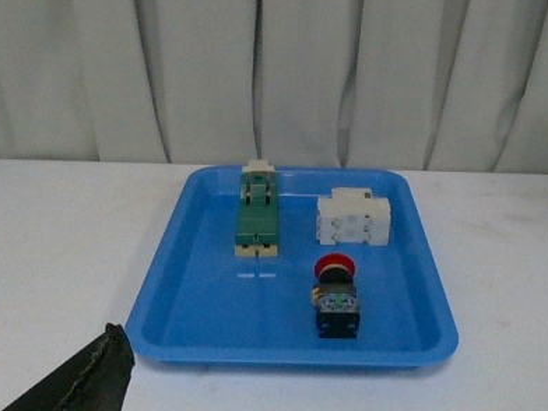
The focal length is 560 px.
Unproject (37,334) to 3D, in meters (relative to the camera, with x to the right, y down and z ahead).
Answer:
(-0.203, 0.111, 0.484)

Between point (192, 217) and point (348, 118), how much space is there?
24.7 cm

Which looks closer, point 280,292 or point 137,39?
point 280,292

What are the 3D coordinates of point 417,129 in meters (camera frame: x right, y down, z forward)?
(0.184, -0.097, 0.710)

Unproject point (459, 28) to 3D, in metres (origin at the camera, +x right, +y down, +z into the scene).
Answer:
(0.217, -0.207, 0.646)

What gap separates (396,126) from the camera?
708mm

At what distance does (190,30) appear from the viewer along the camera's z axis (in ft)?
2.135

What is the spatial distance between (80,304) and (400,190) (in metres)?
0.363

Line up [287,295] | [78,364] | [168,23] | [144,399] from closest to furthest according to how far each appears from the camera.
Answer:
1. [78,364]
2. [144,399]
3. [287,295]
4. [168,23]

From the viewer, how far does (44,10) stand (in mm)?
652

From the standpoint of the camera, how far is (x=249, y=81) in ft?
2.255

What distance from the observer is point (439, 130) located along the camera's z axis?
716 mm

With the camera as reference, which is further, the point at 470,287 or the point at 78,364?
the point at 470,287

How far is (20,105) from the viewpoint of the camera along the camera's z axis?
721 millimetres

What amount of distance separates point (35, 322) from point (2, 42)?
363mm

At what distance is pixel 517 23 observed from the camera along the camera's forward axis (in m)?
0.642

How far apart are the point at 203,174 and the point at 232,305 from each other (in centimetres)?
21.9

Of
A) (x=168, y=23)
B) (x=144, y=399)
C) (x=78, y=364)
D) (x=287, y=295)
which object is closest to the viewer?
(x=78, y=364)

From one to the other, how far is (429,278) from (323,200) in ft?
0.513

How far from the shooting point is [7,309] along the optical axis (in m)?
0.512

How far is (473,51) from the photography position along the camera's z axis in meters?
0.652

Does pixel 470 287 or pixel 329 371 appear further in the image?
pixel 470 287

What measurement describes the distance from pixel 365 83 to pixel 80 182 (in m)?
0.383
